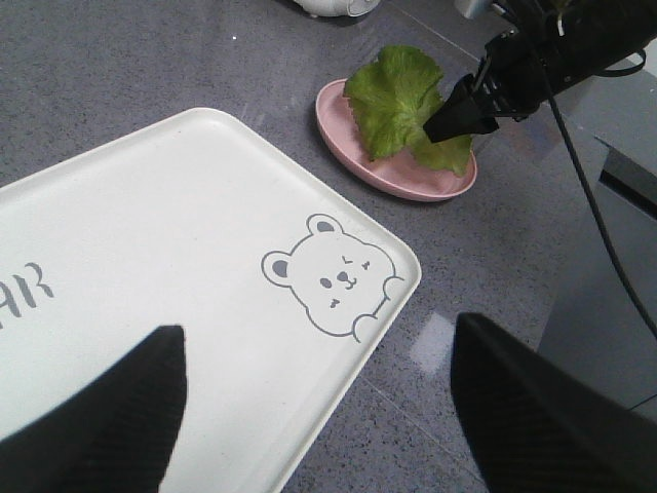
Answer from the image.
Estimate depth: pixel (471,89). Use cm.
The depth is 45.1 cm.

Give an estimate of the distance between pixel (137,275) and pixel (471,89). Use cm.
Roughly 31.9 cm.

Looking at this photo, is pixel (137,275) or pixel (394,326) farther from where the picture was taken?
The more distant is pixel (394,326).

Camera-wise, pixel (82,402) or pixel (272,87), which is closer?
Looks like pixel (82,402).

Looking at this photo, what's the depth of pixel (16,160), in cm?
It's about 39.1 cm away.

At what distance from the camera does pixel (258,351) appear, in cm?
34.7 cm.

